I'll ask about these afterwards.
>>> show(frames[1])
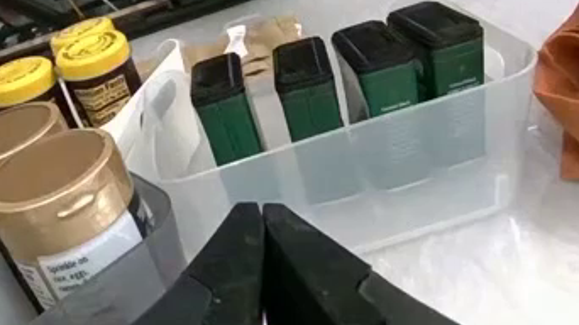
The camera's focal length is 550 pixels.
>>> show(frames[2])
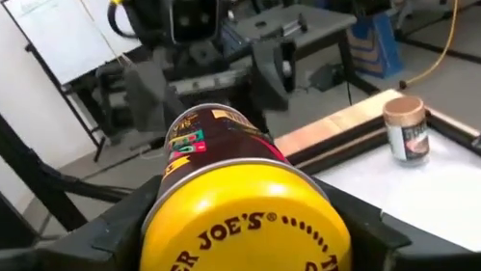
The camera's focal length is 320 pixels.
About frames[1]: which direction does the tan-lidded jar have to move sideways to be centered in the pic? right
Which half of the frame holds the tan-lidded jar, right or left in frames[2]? right
